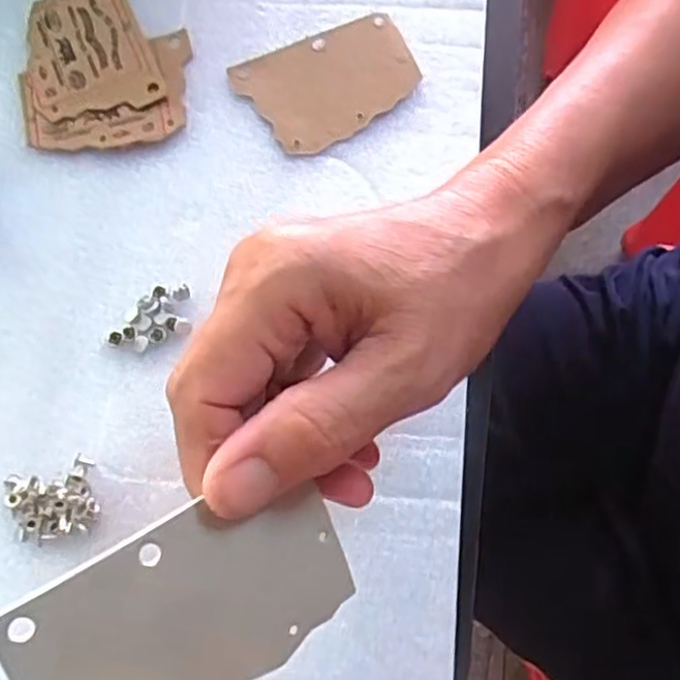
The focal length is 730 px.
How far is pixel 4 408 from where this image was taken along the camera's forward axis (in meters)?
0.303

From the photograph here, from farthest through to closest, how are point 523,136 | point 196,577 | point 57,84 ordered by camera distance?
point 57,84, point 523,136, point 196,577

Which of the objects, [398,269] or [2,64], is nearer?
[398,269]

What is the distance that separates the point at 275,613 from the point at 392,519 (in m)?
0.077

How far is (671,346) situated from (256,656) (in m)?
0.325

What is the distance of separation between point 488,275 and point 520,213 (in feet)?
0.082

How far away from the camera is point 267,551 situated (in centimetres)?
19.9

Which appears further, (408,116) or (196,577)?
(408,116)

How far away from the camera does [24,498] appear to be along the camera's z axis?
0.285m

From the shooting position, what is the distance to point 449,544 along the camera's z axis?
265mm

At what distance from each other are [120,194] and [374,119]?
0.115 metres

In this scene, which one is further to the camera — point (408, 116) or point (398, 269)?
point (408, 116)

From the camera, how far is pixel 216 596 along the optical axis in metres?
0.194

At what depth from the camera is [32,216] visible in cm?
32.8

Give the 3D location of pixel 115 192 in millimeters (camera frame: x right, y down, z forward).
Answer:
(-95, -64, 329)

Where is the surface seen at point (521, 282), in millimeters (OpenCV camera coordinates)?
(55, -17, 216)

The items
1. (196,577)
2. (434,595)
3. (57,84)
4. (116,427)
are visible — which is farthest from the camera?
(57,84)

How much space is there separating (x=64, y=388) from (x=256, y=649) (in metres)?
0.149

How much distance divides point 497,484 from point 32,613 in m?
0.319

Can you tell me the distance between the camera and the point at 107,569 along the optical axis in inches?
6.96

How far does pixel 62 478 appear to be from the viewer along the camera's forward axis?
29.0cm

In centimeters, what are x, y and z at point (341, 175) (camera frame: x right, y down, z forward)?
(0.2, -7.1, 31.8)

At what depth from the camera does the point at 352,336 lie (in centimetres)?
19.9
